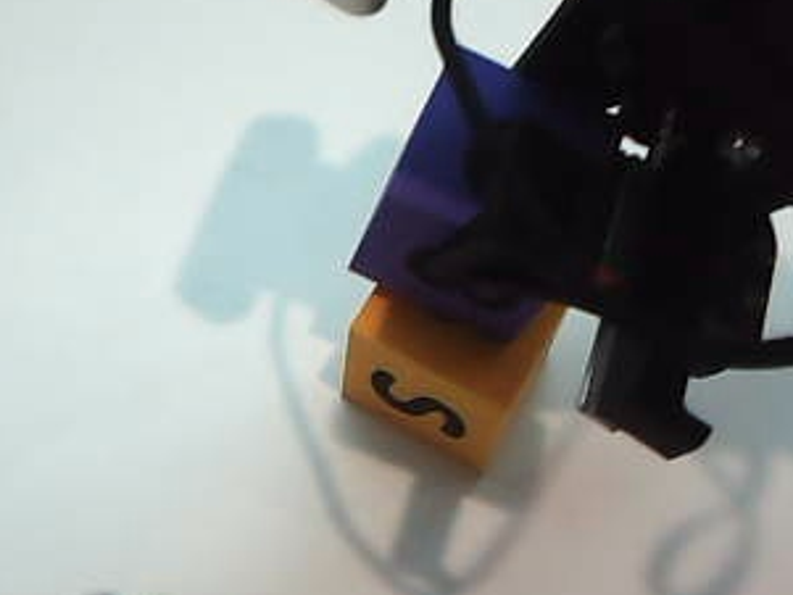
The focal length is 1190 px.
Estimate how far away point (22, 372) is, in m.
0.397
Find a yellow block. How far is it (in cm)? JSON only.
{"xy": [449, 383], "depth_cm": 33.9}
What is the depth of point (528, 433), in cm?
38.2
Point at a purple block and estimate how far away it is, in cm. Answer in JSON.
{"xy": [425, 204], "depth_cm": 30.0}
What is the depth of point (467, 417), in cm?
35.0
